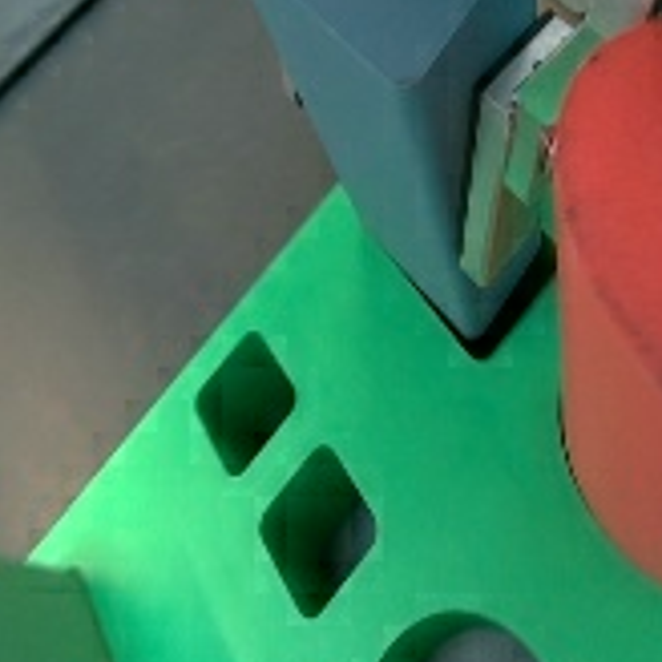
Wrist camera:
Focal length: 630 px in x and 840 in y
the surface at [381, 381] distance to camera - 18.4 centimetres
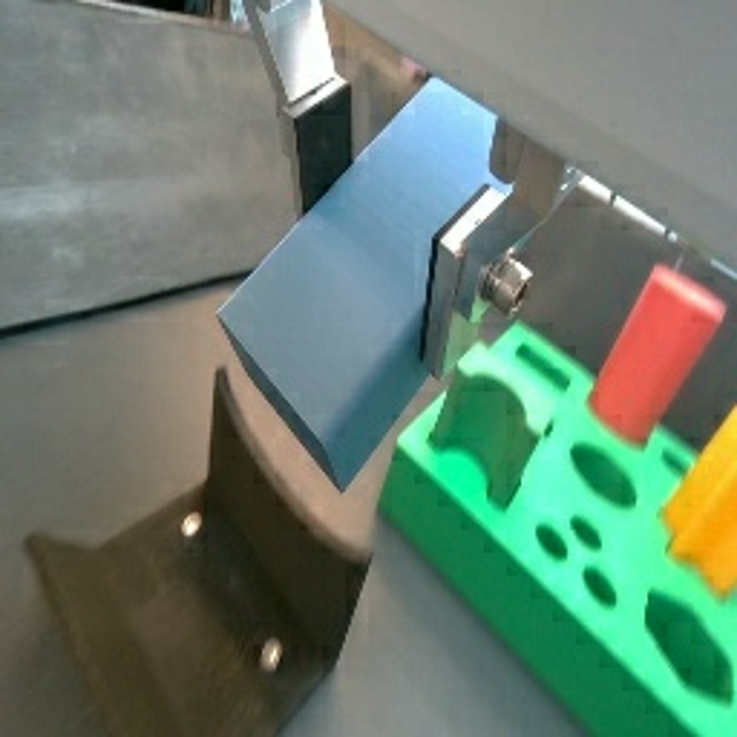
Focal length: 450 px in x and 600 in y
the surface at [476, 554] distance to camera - 28.1 centimetres
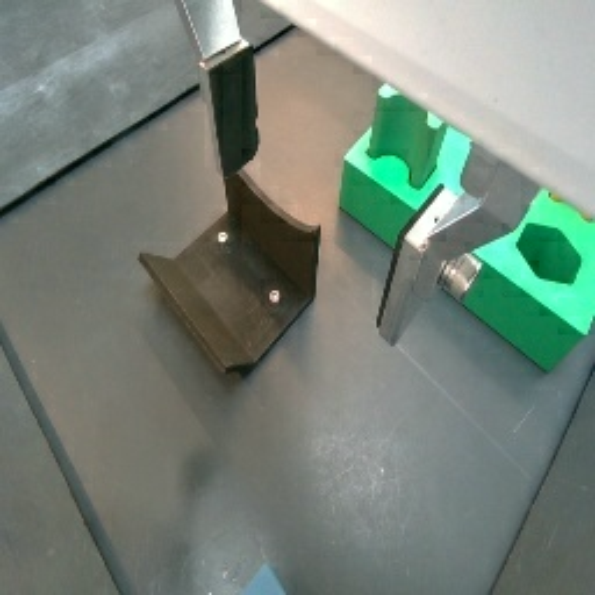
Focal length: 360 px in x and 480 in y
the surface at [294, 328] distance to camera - 33.0 centimetres
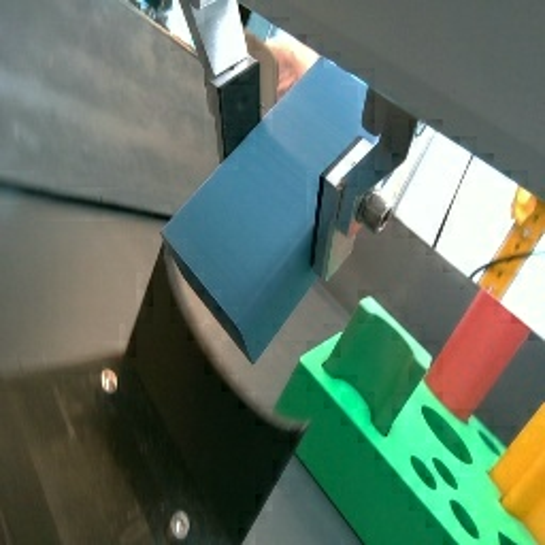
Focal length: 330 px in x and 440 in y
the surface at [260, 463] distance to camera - 16.4 centimetres
